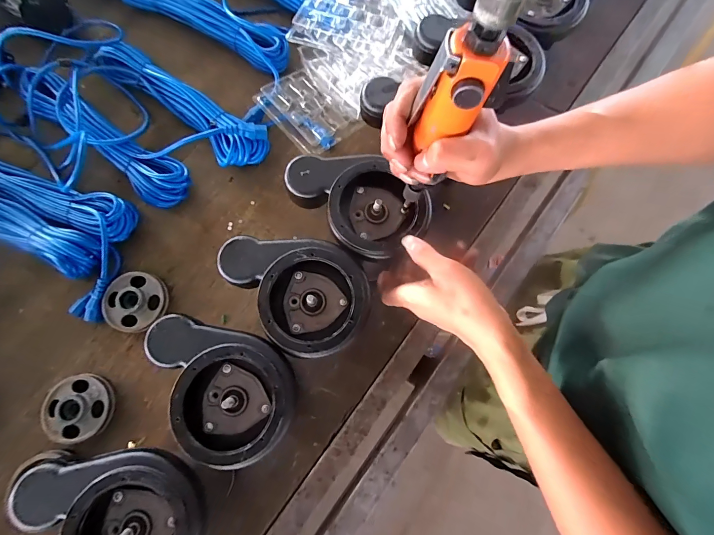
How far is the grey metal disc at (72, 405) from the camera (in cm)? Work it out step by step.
Edges: (40, 410), (114, 410)
Actual size: about 10.3 cm
Apparent size = 114 - 40 = 74 px
Focal length: about 350 px
Distance = focal length * actual size / apparent size = 350 * 10.3 / 74 = 48.7 cm
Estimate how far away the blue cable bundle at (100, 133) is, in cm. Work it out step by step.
Edges: (19, 73), (188, 195)
Actual size: about 34.6 cm
Apparent size = sqrt((188 - 19)^2 + (195 - 73)^2) = 208 px
Distance = focal length * actual size / apparent size = 350 * 34.6 / 208 = 58.2 cm
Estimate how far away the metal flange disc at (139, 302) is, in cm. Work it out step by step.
Edges: (101, 302), (168, 302)
Actual size: about 10.1 cm
Apparent size = 168 - 101 = 67 px
Distance = focal length * actual size / apparent size = 350 * 10.1 / 67 = 52.8 cm
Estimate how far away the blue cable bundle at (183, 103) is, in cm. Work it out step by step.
Edges: (93, 55), (266, 157)
Actual size: about 33.8 cm
Apparent size = sqrt((266 - 93)^2 + (157 - 55)^2) = 201 px
Distance = focal length * actual size / apparent size = 350 * 33.8 / 201 = 58.9 cm
